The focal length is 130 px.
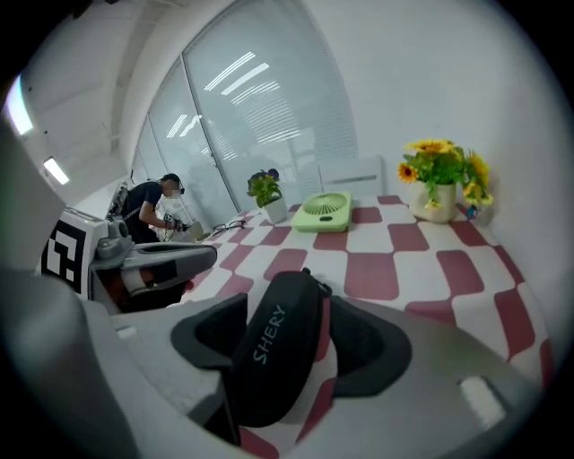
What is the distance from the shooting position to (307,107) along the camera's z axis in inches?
24.14

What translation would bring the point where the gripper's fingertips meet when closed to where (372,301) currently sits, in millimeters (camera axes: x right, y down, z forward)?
(106, 33, 27)

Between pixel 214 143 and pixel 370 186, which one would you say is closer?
pixel 370 186

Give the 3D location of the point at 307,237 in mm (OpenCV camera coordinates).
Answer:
(40, 17, 291)

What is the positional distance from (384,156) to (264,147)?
747mm

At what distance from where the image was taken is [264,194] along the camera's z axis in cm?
35.1

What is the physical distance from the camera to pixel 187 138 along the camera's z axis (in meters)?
1.02

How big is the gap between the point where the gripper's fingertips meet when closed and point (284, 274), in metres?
0.03

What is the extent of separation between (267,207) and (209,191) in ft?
4.12

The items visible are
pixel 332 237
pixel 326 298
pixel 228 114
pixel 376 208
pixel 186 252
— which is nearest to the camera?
pixel 186 252

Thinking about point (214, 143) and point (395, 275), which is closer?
point (395, 275)

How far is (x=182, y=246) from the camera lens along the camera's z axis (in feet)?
0.50

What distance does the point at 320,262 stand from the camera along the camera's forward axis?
0.711 feet

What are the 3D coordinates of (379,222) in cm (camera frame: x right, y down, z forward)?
(19.0, -1.4, 25.1)

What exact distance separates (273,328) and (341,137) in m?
0.86

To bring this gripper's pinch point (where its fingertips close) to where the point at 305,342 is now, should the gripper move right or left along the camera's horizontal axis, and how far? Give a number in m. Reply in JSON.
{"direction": "right", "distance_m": 0.021}

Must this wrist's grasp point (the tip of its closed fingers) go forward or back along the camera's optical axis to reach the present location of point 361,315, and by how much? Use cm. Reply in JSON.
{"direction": "back", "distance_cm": 4.8}

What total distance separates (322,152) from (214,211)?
127.0cm

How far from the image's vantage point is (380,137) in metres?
0.54

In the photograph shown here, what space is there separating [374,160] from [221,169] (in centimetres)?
117.4

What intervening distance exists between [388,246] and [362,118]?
725 mm

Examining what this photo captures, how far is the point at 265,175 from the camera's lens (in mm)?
349

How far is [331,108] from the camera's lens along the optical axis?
22.56 inches

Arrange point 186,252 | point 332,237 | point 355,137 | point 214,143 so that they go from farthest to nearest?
point 214,143 → point 355,137 → point 332,237 → point 186,252

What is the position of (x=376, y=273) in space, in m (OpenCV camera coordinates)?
(0.121, 0.062, 0.163)

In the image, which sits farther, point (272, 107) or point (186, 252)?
point (272, 107)

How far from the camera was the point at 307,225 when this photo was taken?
290 millimetres
